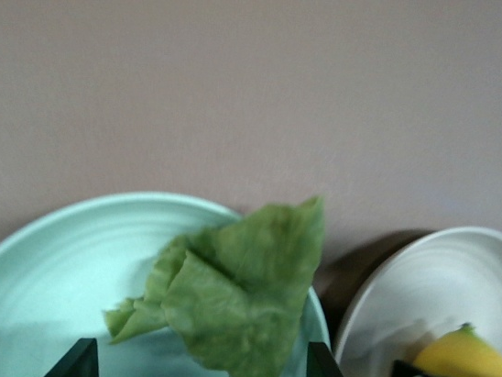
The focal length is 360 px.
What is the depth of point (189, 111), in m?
0.200
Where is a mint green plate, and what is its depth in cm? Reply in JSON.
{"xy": [39, 284], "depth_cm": 17.2}
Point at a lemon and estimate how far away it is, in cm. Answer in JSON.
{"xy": [470, 355], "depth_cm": 22.9}
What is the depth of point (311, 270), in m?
0.170
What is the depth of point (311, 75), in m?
0.221
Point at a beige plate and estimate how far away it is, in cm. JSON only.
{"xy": [424, 284], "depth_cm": 24.8}
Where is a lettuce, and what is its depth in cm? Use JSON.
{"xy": [236, 293], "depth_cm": 18.1}
